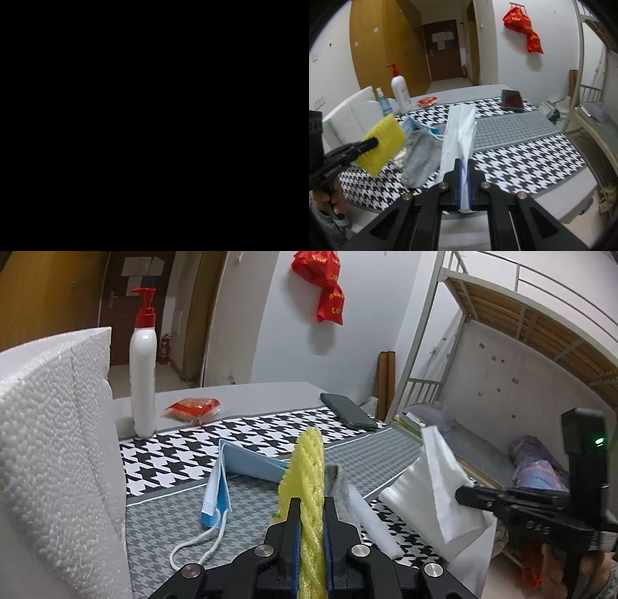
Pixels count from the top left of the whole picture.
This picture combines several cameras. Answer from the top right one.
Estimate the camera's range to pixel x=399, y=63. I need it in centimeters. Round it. ~135 cm.
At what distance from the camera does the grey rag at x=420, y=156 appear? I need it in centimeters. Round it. ~20 cm.
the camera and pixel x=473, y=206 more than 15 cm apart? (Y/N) N.
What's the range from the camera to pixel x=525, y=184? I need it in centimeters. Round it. ~17 cm.
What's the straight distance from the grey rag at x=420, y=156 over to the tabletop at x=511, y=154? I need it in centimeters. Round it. ~18 cm.
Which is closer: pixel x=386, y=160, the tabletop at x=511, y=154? Pixel x=386, y=160.
